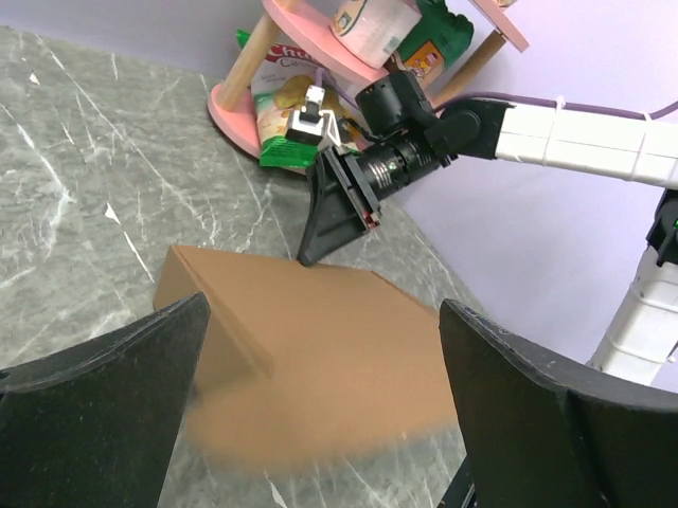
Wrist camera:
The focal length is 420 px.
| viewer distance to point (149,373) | 0.106 m |
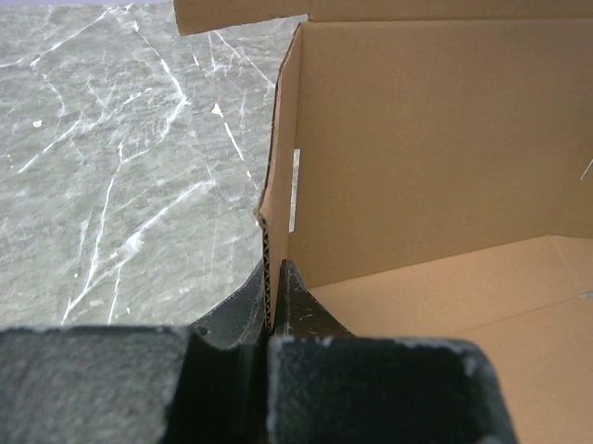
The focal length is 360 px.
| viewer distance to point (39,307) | 0.246 m |
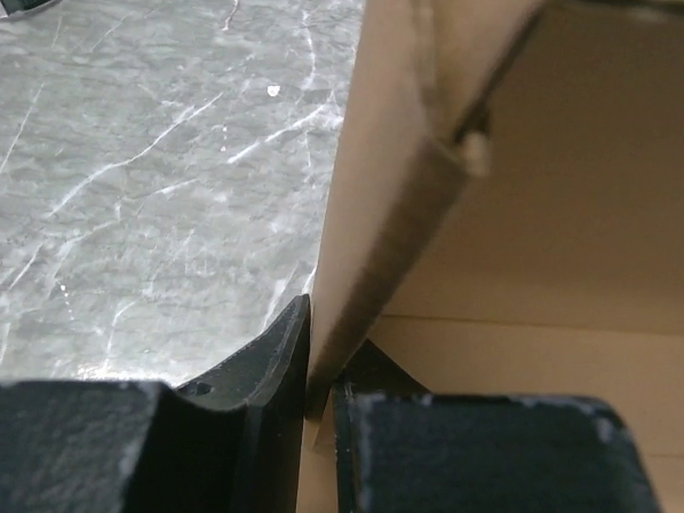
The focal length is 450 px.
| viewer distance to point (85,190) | 0.251 m |
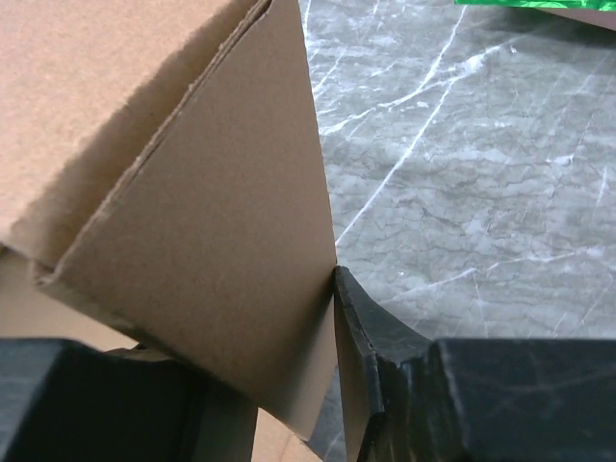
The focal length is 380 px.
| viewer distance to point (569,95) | 0.271 m |
